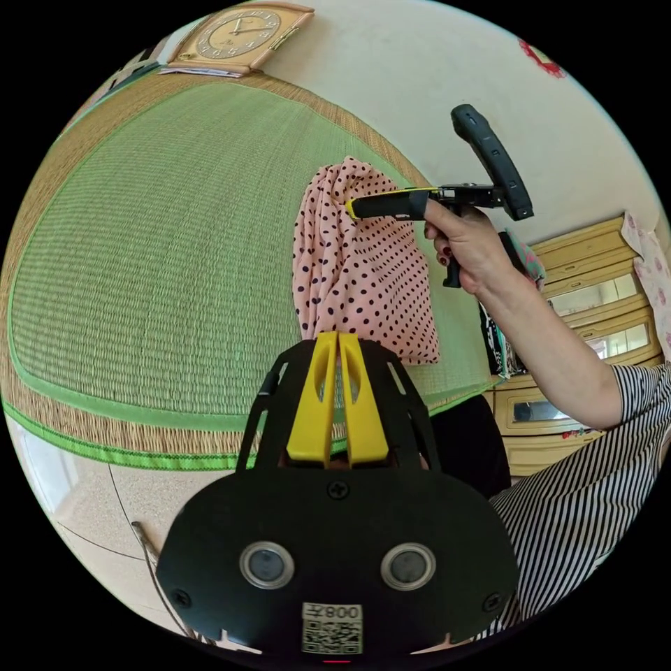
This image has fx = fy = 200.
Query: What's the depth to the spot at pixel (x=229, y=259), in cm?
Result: Roughly 17.0 centimeters from the viewpoint.
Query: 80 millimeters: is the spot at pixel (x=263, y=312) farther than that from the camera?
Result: Yep
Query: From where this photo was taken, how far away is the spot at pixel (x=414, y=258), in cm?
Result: Maybe 32.5 centimeters.
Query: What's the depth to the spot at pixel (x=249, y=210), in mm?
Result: Around 190 millimeters.
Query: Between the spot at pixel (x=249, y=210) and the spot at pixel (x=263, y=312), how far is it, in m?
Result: approx 0.133 meters
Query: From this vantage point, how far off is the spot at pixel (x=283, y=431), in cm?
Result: That's 6.9 centimeters.
